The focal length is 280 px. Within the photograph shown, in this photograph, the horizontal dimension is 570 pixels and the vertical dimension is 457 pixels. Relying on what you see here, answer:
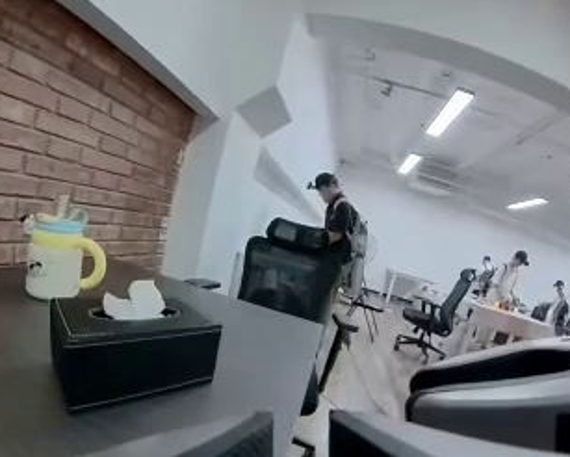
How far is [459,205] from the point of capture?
4632mm

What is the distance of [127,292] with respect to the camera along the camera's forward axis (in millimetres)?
665

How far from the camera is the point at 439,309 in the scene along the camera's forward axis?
2.84 metres

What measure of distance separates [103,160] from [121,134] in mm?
118

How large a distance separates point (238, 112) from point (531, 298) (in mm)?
5959

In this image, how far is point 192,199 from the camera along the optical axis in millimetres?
1284

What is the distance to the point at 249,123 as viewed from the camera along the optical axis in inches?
57.30

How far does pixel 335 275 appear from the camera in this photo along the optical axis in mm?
1436

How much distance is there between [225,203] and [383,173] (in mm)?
4170

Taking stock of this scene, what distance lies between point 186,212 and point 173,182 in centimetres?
15.0

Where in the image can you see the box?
[134,350]

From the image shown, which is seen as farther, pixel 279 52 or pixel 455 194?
pixel 455 194

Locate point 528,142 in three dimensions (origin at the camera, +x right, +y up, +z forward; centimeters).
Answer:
(328.3, 133.3, 309.9)

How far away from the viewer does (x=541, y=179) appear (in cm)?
377.2

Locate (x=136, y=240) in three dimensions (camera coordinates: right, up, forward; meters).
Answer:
(-0.613, -0.035, 1.098)

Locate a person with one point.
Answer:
(338, 207)

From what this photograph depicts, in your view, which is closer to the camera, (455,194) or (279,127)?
(279,127)

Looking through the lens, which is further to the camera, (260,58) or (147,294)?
(260,58)

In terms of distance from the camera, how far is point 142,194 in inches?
42.62
